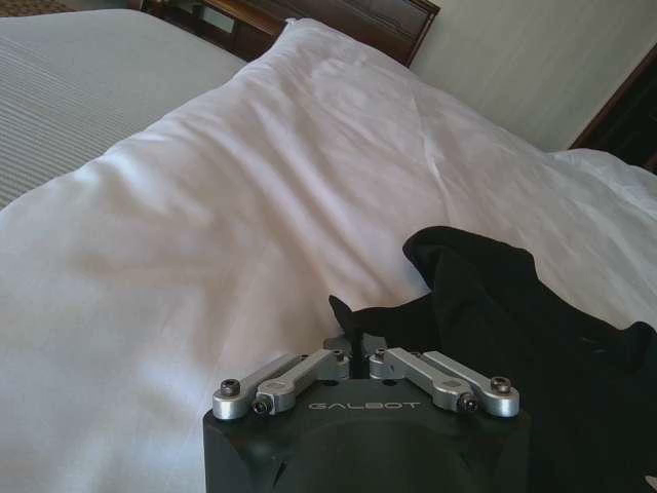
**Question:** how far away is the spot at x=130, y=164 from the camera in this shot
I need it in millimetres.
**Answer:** Somewhere near 278 millimetres.

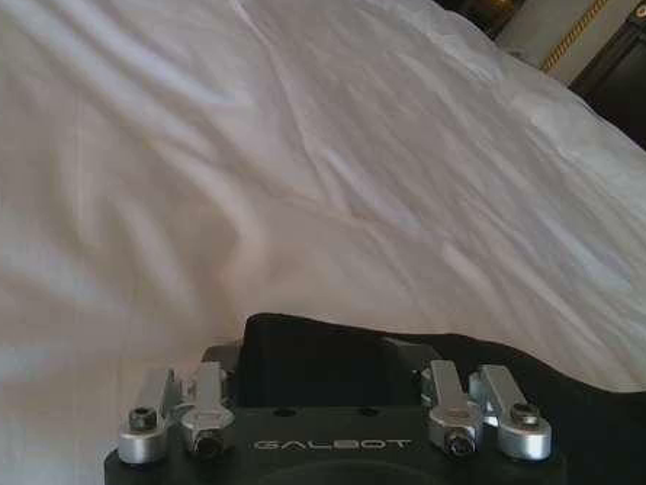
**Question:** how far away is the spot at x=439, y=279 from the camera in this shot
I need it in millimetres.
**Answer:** Somewhere near 343 millimetres.

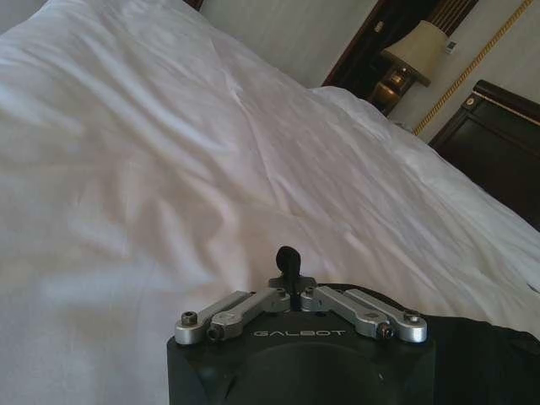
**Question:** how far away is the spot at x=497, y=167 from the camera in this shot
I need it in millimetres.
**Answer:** Somewhere near 1947 millimetres.

